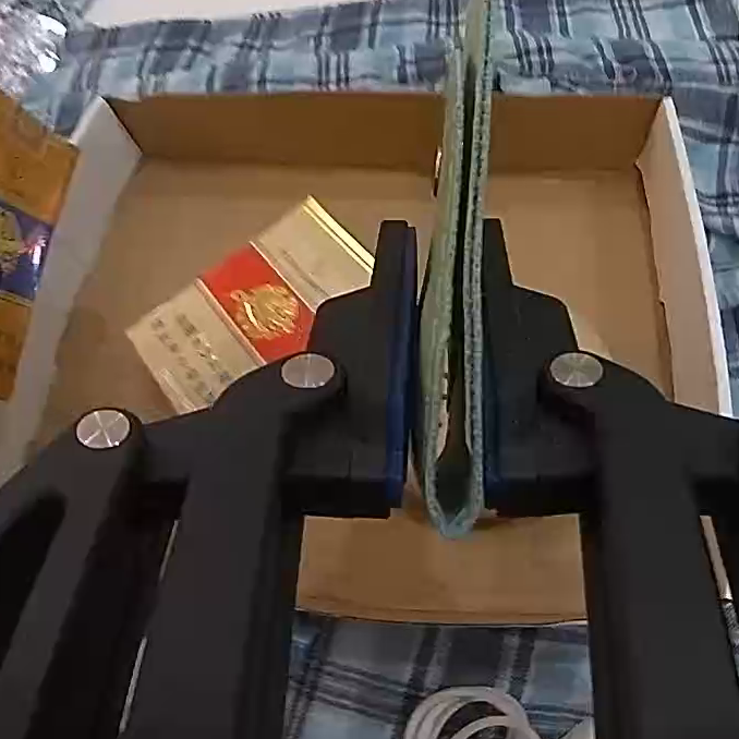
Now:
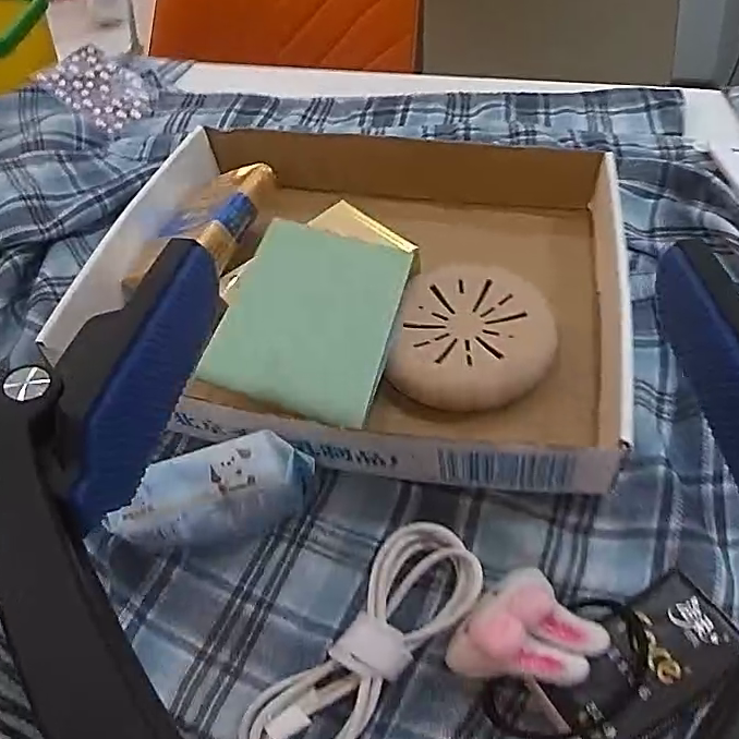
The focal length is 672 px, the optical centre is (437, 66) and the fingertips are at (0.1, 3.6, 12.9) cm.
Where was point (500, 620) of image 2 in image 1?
out of view
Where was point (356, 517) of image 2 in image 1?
[371, 658]
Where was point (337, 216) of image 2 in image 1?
[299, 227]
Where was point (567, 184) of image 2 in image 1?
[608, 138]
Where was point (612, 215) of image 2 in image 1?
[680, 188]
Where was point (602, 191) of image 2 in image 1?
[659, 148]
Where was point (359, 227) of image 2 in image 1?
[329, 244]
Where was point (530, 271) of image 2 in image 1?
[563, 270]
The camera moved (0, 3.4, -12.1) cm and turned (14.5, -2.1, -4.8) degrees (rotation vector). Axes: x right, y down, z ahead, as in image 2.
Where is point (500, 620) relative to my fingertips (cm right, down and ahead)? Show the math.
Match in image 1: out of view, so can't triangulate
Depth by eye ≈ 15.4 cm
Right of the camera ≈ 2.0 cm
Down from the camera ≈ 17.2 cm
From the fingertips = (right, down, depth) − fingertips = (2.0, 17.2, 15.4) − (0.1, 3.6, 12.9) = (1.9, 13.6, 2.5) cm
Is that point where the fingertips would close? no
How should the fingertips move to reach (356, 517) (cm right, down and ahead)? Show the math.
Match in image 1: (371, 658)
Lens distortion: too large to triangulate
Depth by eye ≈ 21.7 cm
Right of the camera ≈ -3.2 cm
Down from the camera ≈ 17.6 cm
From the fingertips = (right, down, depth) − fingertips = (-3.2, 17.6, 21.7) − (0.1, 3.6, 12.9) = (-3.3, 14.0, 8.8) cm
Is that point where the fingertips would close? no
